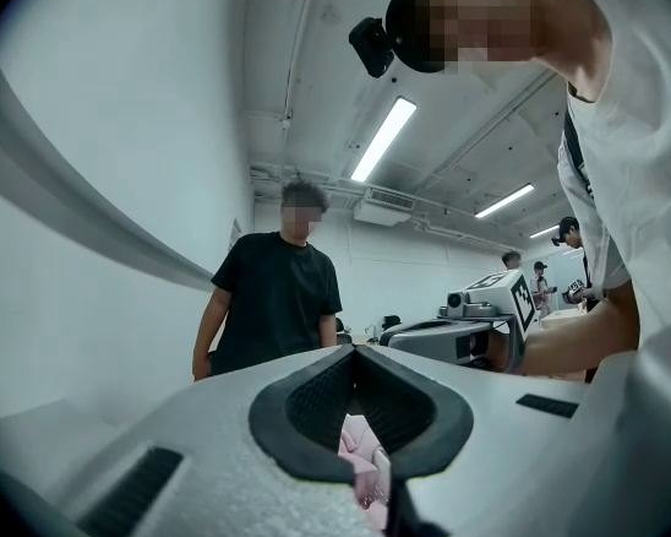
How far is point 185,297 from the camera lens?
50.99 inches

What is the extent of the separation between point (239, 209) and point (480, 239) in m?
4.643

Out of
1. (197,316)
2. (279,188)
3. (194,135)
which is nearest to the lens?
(194,135)

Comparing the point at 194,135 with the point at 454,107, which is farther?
the point at 454,107

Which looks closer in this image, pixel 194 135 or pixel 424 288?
pixel 194 135

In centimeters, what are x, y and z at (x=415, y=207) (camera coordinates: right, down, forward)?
(148.8, -112.8, 314.5)

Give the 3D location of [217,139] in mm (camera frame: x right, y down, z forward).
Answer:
(-948, -989, 1139)

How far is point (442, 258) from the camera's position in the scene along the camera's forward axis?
142.70 inches

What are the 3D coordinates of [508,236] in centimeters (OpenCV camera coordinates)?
(474.9, -83.4, 382.9)

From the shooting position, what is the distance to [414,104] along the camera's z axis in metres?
1.145

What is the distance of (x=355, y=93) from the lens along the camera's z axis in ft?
4.708

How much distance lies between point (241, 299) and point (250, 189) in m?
2.343

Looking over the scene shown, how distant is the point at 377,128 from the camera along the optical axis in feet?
4.728

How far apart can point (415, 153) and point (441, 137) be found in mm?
419

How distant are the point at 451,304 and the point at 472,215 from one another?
3.700 meters

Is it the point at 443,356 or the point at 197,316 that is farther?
the point at 197,316

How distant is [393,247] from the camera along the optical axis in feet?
11.164

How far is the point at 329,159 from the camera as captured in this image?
7.807 ft

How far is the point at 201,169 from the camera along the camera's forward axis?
3.444ft

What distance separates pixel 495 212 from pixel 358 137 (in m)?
3.482

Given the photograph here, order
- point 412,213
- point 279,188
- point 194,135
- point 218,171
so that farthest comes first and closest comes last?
1. point 412,213
2. point 279,188
3. point 218,171
4. point 194,135

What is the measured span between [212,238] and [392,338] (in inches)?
69.52

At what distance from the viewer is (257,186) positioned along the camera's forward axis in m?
2.597
